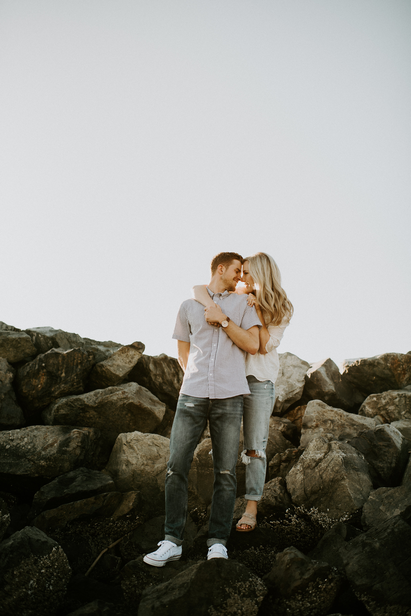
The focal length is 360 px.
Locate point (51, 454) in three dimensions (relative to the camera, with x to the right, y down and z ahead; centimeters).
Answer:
(-240, 227, 567)

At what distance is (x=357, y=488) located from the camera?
475cm

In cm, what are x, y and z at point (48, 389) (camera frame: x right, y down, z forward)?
(-300, 155, 696)

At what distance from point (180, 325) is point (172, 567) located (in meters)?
2.50

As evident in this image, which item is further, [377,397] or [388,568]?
[377,397]

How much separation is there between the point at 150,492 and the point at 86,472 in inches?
40.4

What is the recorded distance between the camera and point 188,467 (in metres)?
3.75

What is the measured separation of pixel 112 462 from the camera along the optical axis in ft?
19.6

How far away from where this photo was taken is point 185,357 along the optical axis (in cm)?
445

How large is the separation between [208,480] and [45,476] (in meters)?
2.46

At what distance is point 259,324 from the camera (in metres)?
4.30

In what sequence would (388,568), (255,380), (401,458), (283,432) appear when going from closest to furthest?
(388,568), (255,380), (401,458), (283,432)

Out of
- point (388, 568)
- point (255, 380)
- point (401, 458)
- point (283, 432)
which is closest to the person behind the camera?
point (388, 568)

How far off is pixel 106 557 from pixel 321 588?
2.49 m

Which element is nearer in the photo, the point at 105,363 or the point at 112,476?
the point at 112,476

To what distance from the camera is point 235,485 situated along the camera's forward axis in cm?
368

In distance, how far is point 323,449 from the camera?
205 inches

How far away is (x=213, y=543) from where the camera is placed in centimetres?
349

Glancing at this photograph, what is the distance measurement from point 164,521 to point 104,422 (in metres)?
2.88

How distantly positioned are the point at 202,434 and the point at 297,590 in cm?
396

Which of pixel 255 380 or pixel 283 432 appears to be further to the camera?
pixel 283 432

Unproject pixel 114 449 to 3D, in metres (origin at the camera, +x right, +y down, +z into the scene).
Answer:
(-1.54, 2.38, 6.14)

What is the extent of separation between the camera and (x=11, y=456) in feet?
18.3
